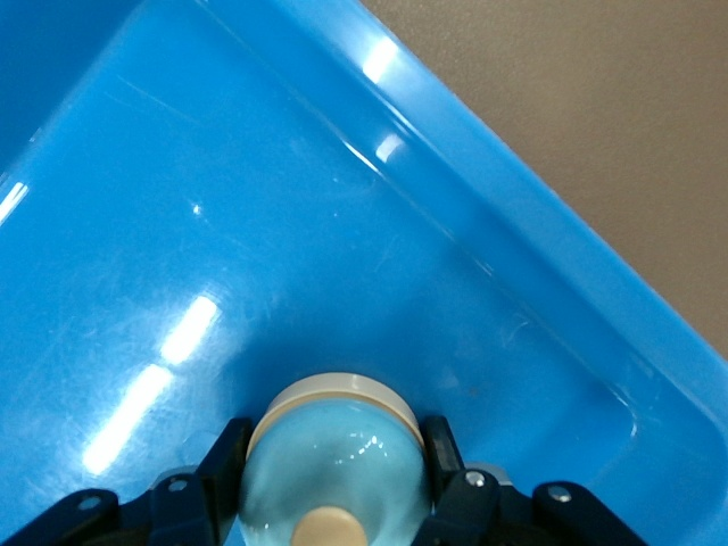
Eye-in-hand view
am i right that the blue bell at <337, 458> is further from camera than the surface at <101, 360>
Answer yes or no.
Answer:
No.
